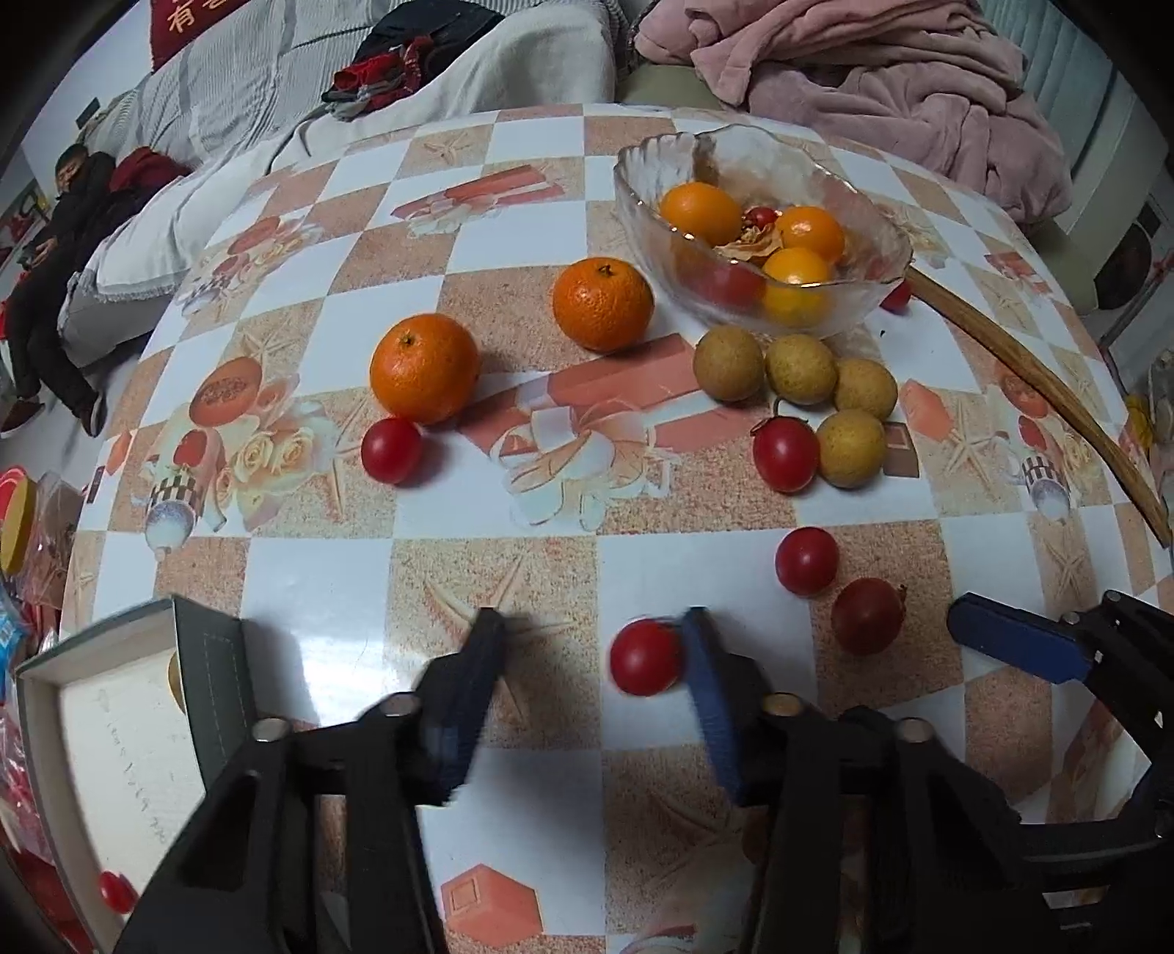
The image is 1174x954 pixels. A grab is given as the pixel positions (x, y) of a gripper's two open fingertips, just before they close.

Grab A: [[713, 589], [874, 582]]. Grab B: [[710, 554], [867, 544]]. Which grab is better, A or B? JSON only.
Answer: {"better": "B", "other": "blocked"}

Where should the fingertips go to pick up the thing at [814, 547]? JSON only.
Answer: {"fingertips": [[727, 636], [863, 519]]}

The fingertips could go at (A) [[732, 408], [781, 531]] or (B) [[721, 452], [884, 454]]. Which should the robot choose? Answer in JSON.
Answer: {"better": "B", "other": "blocked"}

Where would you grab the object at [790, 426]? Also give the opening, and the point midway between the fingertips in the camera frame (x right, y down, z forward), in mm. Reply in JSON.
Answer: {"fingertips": [[715, 430], [892, 484]], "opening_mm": 69, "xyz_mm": [74, -15, 140]}

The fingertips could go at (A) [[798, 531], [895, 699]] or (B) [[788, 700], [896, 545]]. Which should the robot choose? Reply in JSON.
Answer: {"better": "B", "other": "blocked"}

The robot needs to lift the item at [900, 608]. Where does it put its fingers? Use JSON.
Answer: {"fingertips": [[788, 698], [900, 550]]}

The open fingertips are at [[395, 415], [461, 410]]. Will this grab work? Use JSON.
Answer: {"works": false, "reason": "too_narrow"}

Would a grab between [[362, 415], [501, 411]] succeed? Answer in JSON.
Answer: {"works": true}

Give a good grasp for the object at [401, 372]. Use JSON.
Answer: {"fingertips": [[357, 413], [506, 411]]}

